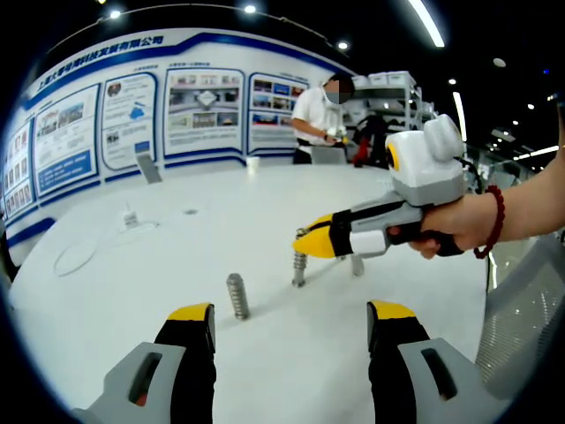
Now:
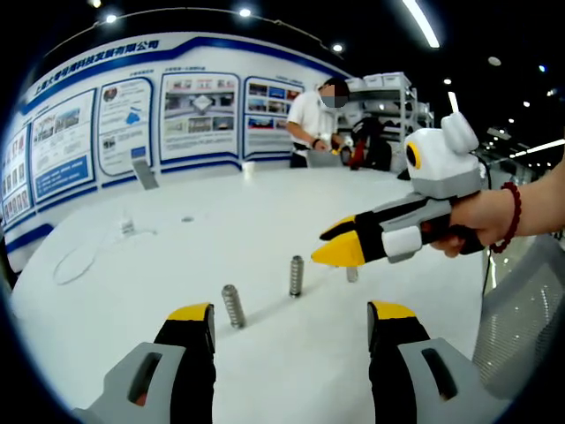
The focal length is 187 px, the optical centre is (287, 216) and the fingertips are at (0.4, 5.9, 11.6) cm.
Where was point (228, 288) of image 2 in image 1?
[233, 277]
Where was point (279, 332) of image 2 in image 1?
[282, 325]
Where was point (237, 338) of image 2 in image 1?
[239, 330]
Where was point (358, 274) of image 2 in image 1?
[364, 268]
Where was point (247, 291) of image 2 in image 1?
[251, 283]
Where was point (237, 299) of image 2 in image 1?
[241, 288]
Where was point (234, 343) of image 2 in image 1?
[236, 335]
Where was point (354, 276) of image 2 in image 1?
[359, 270]
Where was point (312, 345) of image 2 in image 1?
[313, 340]
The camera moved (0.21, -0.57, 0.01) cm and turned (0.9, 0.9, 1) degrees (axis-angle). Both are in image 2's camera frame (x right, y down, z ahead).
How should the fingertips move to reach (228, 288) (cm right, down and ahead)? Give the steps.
Same point in image 1: (233, 277)
Lens distortion: small
Without the rotation = (233, 277) rotated by (-0.9, -0.9, -1) degrees = (231, 282)
Disparity in y = 282 - 288 = -6 px, too small to triangulate
Depth ≈ 15.7 cm
Right of the camera ≈ -5.4 cm
Down from the camera ≈ 6.6 cm
From the fingertips = (right, down, depth) - fingertips = (-5.4, 6.6, 15.7) - (0.4, 5.9, 11.6) = (-5.8, 0.7, 4.1) cm
Would closing now pinch that exact spot? no
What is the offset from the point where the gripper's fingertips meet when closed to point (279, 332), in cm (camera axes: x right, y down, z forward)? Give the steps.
Same point in image 1: (282, 325)
Lens distortion: too large to triangulate
Depth ≈ 17.2 cm
Right of the camera ≈ -0.9 cm
Down from the camera ≈ 12.3 cm
From the fingertips = (right, down, depth) - fingertips = (-0.9, 12.3, 17.2) - (0.4, 5.9, 11.6) = (-1.3, 6.4, 5.6) cm
Would closing now pinch that exact spot? no
